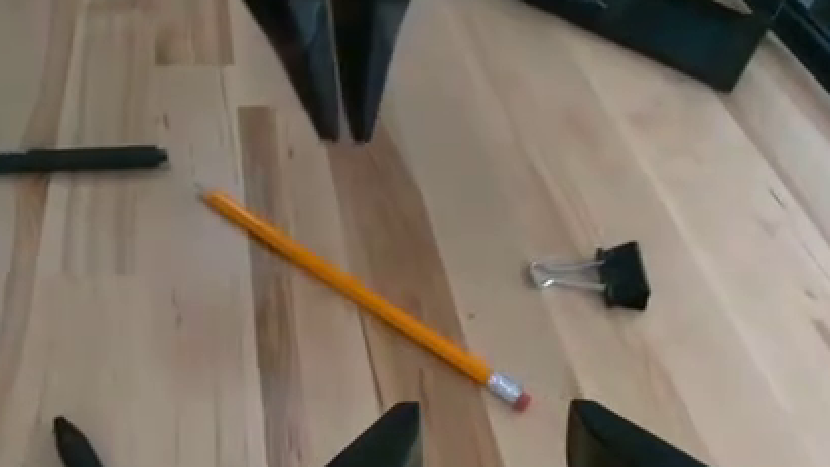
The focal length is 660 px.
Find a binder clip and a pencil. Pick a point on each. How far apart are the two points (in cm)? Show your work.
Binder clip: pixel (615, 264), depth ≈ 31.3 cm
Pencil: pixel (264, 232), depth ≈ 29.7 cm
Difference across the image ≈ 16.4 cm
Depth difference = 31.3 - 29.7 = 1.6 cm
Straight-line distance = √(difference across the image² + depth difference²) = √(16.4² + 1.6²) = 16.5 cm
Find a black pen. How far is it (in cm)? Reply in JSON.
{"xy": [117, 158], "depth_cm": 31.0}
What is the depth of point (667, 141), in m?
0.394
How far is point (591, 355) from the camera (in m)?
0.288
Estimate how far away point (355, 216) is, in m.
0.318
